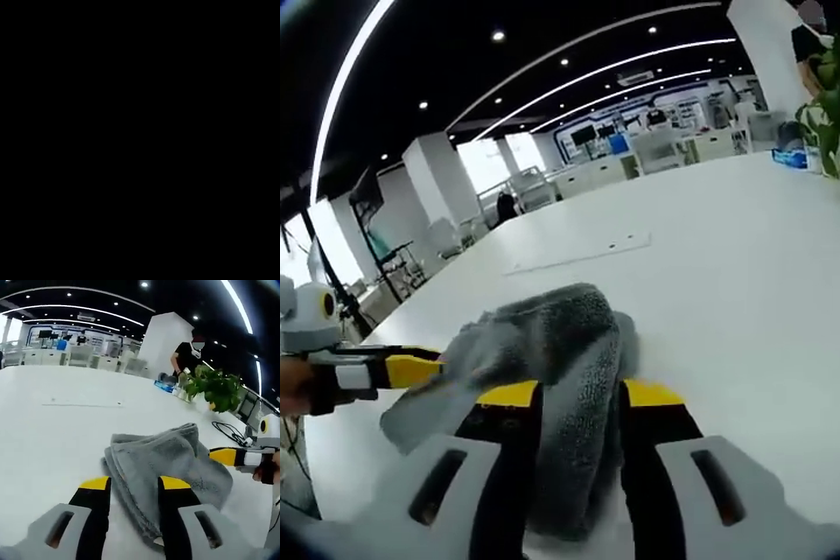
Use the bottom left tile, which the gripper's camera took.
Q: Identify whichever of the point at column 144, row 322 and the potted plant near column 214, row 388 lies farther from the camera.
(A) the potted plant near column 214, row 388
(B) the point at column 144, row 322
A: B
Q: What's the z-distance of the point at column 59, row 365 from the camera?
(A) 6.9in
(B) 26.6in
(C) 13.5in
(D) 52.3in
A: B
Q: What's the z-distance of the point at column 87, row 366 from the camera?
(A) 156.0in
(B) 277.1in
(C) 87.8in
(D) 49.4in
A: C
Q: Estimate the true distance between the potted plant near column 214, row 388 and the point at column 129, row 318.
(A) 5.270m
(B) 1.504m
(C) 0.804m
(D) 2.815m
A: A
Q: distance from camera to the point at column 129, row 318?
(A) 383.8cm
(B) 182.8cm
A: A
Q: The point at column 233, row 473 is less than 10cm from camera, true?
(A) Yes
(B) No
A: B
